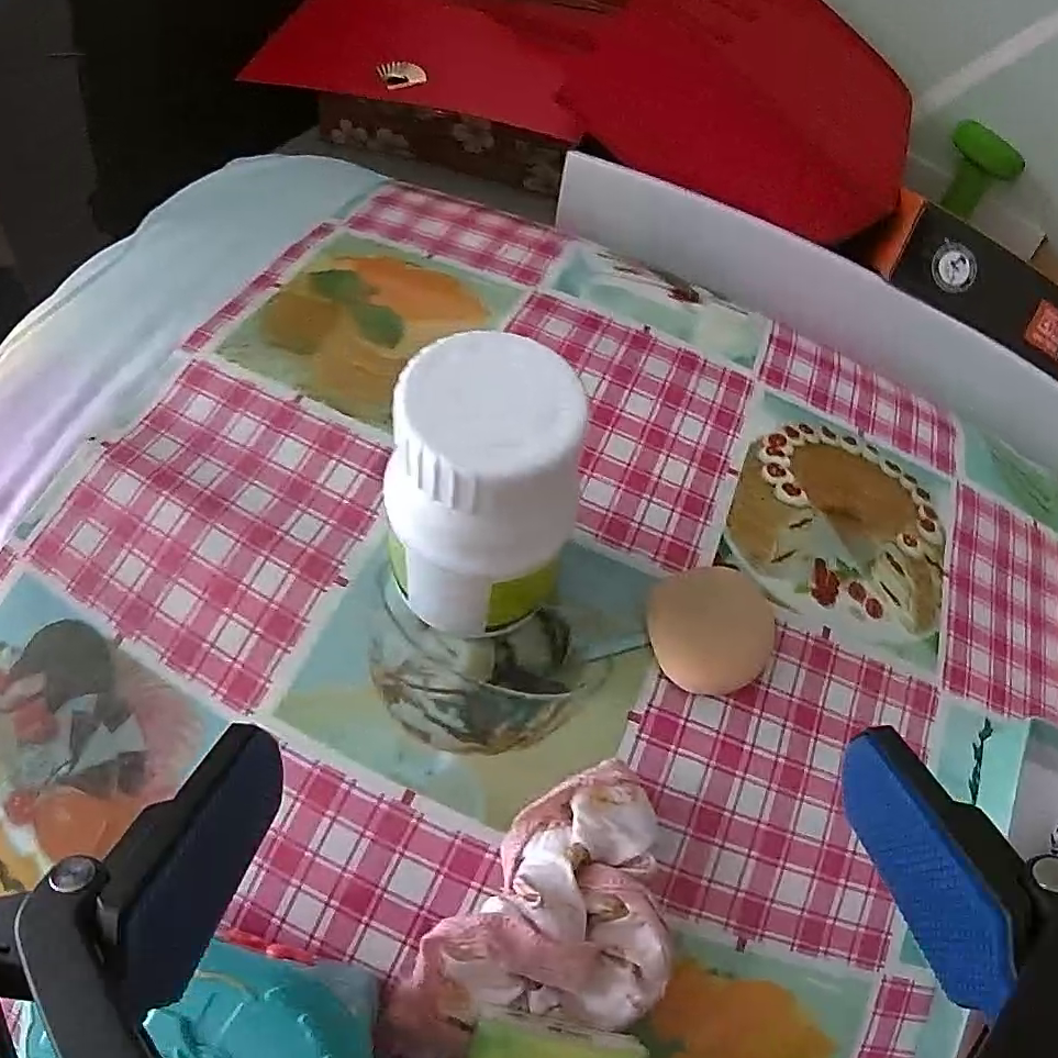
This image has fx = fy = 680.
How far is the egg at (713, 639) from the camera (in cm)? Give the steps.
Actual span ≈ 4.7 cm
Edges: (698, 570), (726, 692)
Span in the image = √((726 - 698)² + (692 - 570)²) = 125 px
Depth = focal length · actual span / span in the image = 680 · 4.7 / 125 = 25.6 cm
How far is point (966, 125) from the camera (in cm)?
44.6
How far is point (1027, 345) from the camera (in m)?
0.344
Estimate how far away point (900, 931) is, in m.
0.199
